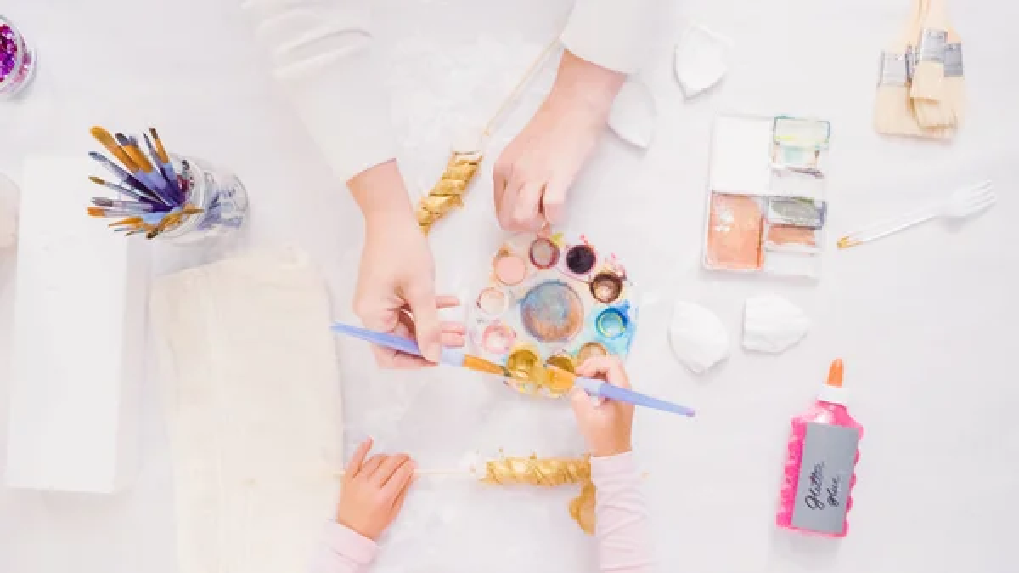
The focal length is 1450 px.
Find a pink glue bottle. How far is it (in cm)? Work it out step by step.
Location: (821, 465)
Opposite edges: (810, 533), (839, 359)
Span in the image = sqrt((839 - 810)^2 + (533 - 359)^2) = 176 px
True span: about 17.3 cm
Distance = focal length * true span / span in the image = 1450 * 17.3 / 176 = 142.5 cm
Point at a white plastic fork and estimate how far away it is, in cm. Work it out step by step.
Location: (931, 213)
Opposite edges: (839, 243), (994, 192)
Span in the image = sqrt((994 - 839)^2 + (243 - 192)^2) = 163 px
True span: about 16.3 cm
Distance = focal length * true span / span in the image = 1450 * 16.3 / 163 = 145.0 cm
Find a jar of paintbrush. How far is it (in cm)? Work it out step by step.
Location: (165, 191)
Opposite edges: (89, 153), (243, 220)
Span in the image = sqrt((243 - 89)^2 + (220 - 153)^2) = 168 px
True span: about 15.5 cm
Distance = focal length * true span / span in the image = 1450 * 15.5 / 168 = 133.8 cm
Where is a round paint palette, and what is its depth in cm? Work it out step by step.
Location: (552, 306)
Opposite edges: (469, 327), (632, 288)
Span in the image = sqrt((632 - 469)^2 + (327 - 288)^2) = 168 px
True span: about 16.9 cm
Distance = focal length * true span / span in the image = 1450 * 16.9 / 168 = 145.9 cm
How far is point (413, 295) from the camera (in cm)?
133.0
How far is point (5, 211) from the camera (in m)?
1.433
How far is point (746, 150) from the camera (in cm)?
145.8
